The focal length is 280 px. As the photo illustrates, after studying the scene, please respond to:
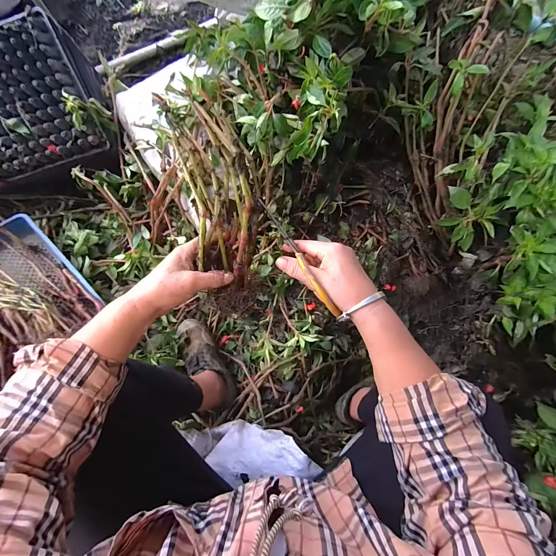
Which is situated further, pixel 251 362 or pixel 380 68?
pixel 251 362

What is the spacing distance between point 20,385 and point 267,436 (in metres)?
0.408

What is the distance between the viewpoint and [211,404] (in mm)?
617

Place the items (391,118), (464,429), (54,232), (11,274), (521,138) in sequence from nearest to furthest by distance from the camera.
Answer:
(464,429)
(521,138)
(391,118)
(11,274)
(54,232)

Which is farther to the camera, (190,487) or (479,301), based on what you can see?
(479,301)

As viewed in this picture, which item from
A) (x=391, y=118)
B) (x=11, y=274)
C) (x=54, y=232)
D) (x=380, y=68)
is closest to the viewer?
(x=380, y=68)

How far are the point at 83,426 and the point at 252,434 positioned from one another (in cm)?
35.5

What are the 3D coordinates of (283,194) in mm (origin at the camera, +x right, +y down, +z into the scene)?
(13, -204, 696)

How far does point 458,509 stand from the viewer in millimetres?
239

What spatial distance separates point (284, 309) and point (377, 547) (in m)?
0.511

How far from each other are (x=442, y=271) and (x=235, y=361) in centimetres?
61.3

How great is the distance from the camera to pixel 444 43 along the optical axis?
574mm

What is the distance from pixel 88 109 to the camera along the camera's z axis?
2.130 feet

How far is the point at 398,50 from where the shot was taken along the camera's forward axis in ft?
1.654

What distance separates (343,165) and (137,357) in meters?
0.652

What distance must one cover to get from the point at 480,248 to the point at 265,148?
18.55 inches

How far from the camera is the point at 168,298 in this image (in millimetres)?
333

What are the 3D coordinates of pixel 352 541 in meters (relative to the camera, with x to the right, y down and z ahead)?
(0.070, 0.250, 0.268)

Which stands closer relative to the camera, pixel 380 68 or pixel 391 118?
pixel 380 68

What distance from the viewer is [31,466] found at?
0.253m

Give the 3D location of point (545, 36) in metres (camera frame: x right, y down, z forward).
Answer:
(0.514, -0.462, 0.542)

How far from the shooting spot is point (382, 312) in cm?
30.1

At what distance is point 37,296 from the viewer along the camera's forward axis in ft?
1.946
